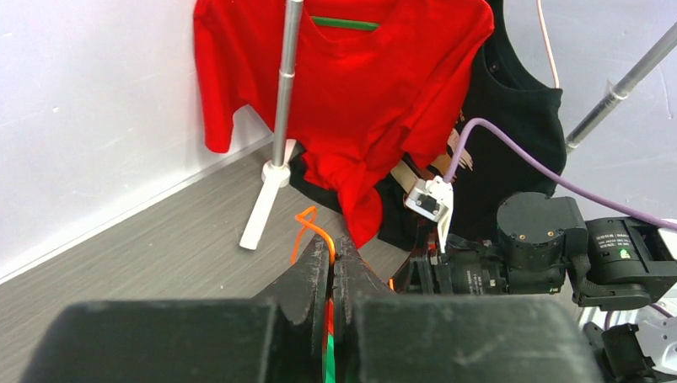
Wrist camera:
- Tell me the distance between the camera and the point at 82,71. In mm, please.
- The photo places the point at 82,71 at a depth of 452 millimetres.
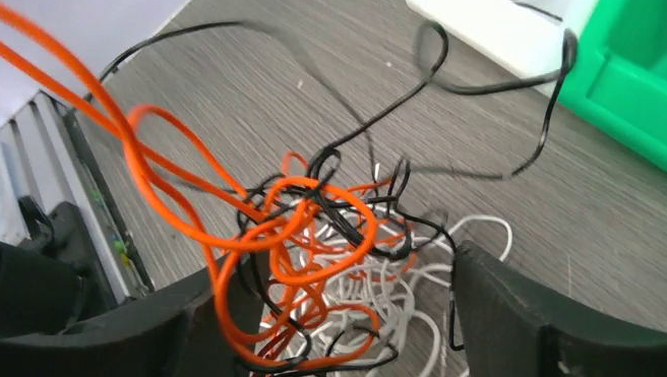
- Tell me the distance between the camera and the point at 155,50. In mm, please.
- The photo places the point at 155,50 at a depth of 453 millimetres.
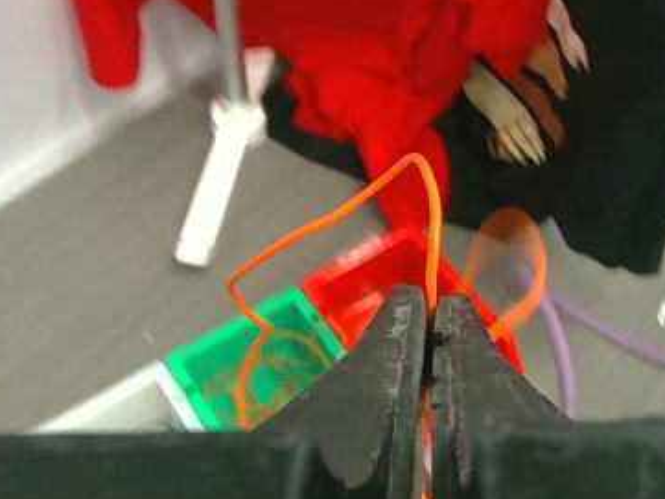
- Tell me the distance between the camera and the point at 557,277. In mm, please.
- The photo places the point at 557,277 at a depth of 779 millimetres.
